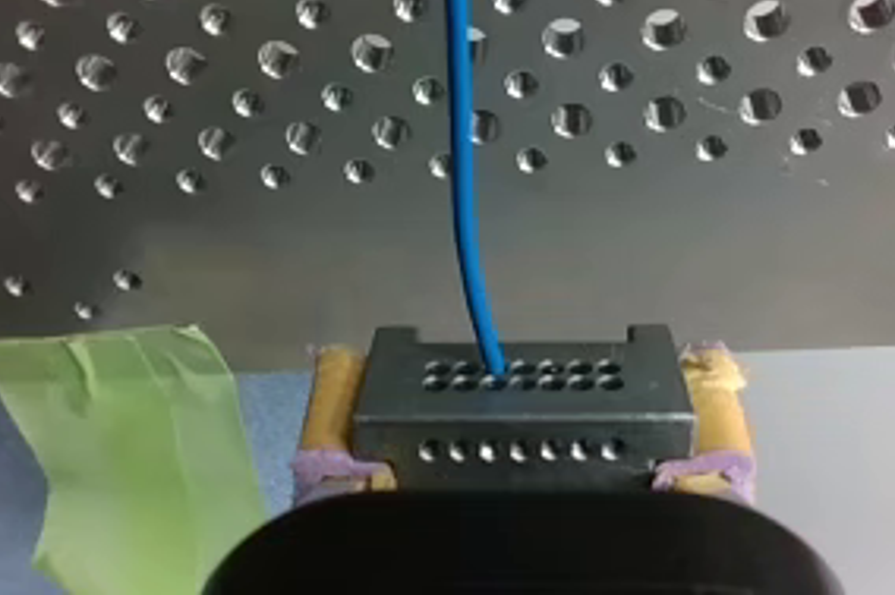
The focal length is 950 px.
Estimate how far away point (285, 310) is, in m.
0.250
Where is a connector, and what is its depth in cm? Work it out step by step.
Position in the image: (521, 413)
Endpoints: (354, 406), (691, 406)
Apparent size = 691 - 354 = 337 px
True size ~ 4.0 cm
Distance = focal length * true size / apparent size = 950 * 4.0 / 337 = 11.3 cm
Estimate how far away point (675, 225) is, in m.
0.224
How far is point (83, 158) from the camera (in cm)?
21.8
